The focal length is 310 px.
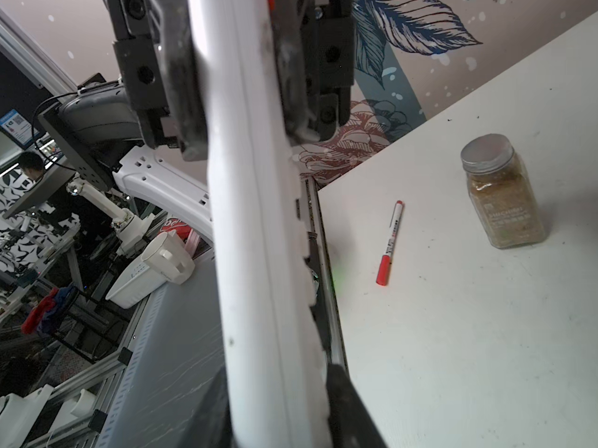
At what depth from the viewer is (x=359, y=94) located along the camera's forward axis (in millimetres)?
649

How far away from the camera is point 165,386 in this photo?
559mm

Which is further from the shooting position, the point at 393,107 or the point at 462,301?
the point at 393,107

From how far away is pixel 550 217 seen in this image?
35.7 cm

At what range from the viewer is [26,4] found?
516 mm

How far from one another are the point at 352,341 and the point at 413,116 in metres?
0.48

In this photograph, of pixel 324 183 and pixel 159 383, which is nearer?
pixel 159 383

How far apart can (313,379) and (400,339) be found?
1.097 ft

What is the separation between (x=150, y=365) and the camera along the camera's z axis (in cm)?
63.1

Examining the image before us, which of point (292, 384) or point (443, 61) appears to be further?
point (443, 61)

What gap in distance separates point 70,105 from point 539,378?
50.6 centimetres

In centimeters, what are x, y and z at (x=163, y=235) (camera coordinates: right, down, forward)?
(-32.3, 2.5, 73.8)

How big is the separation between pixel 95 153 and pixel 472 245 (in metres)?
0.46

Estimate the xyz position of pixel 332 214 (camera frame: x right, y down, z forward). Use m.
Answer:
(0.062, -0.019, 0.599)

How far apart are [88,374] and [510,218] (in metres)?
0.88

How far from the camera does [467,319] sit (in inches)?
13.44

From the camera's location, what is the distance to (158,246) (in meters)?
0.70

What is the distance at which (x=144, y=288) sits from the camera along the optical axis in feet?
2.74

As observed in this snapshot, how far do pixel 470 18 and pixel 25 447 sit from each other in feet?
3.99

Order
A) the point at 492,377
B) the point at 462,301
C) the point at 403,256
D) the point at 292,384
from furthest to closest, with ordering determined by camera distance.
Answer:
the point at 403,256 > the point at 462,301 > the point at 492,377 > the point at 292,384

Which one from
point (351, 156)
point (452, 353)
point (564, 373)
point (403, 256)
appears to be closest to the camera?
point (564, 373)

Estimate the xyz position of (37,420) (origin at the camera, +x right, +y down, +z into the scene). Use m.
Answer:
(-0.616, 0.431, 0.735)

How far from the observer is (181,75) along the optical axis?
2.30 inches
